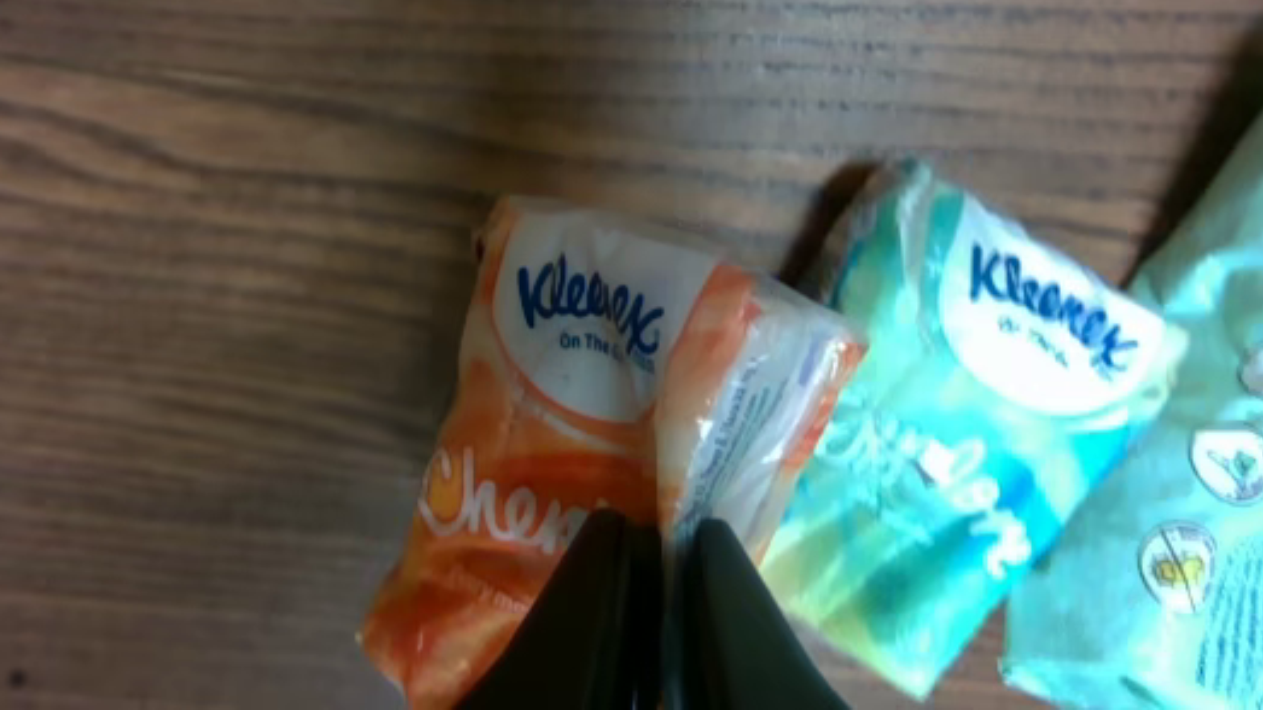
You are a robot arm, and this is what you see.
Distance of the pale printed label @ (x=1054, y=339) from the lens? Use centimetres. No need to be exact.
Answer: Close to 11cm.
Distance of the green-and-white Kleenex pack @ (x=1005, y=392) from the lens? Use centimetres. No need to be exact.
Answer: Close to 11cm.
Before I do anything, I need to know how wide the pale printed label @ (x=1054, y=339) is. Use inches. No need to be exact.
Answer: I'd say 1in.
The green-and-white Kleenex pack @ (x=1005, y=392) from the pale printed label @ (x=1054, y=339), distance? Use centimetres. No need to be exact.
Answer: The distance is about 1cm.
